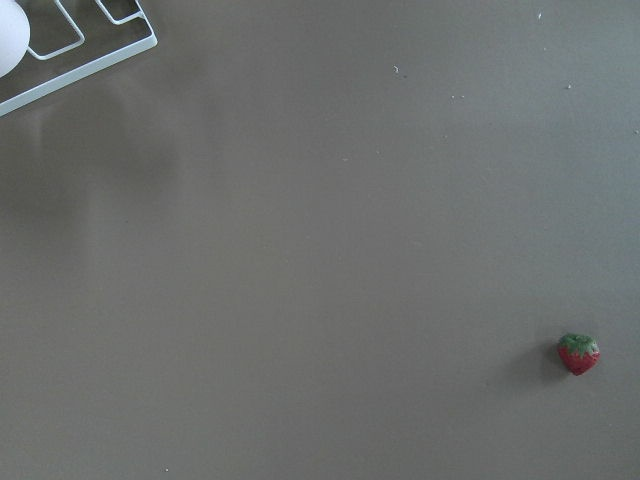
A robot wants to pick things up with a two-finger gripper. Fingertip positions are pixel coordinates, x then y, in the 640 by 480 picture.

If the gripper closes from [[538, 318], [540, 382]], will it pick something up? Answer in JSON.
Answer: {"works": false, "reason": "misses"}

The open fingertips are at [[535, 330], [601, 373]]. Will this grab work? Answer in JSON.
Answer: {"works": true}

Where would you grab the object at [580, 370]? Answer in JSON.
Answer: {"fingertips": [[567, 385], [569, 321]]}

